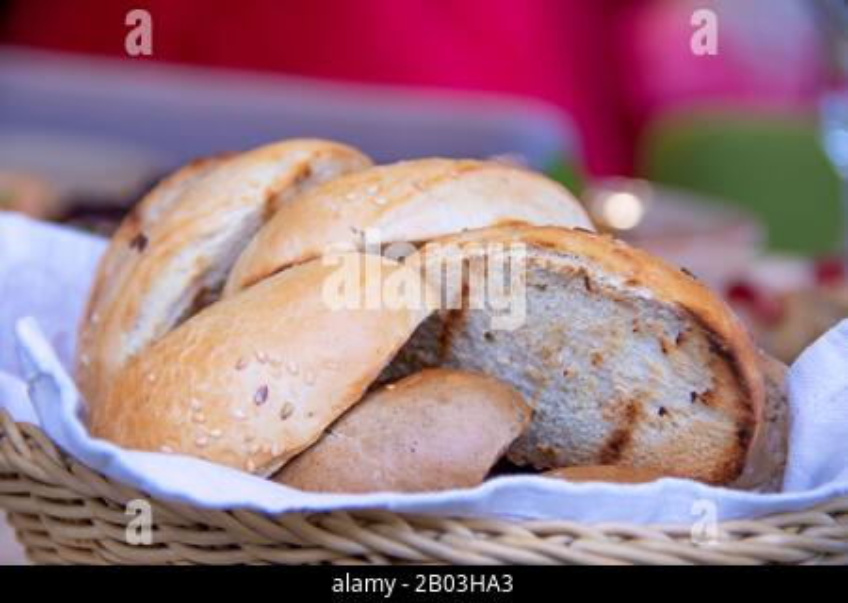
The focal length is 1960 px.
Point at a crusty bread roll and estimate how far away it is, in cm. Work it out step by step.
Position in the image: (603, 355)
Endpoints: (411, 260), (758, 423)
Size in the image = √((758 − 411)² + (423 − 260)²) = 383 px
Real size ≈ 11.0 cm
Distance = focal length × real size / size in the image = 1960 × 11.0 / 383 = 56.3 cm
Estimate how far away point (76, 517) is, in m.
0.557
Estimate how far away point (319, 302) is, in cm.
54.7
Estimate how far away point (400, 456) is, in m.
0.533
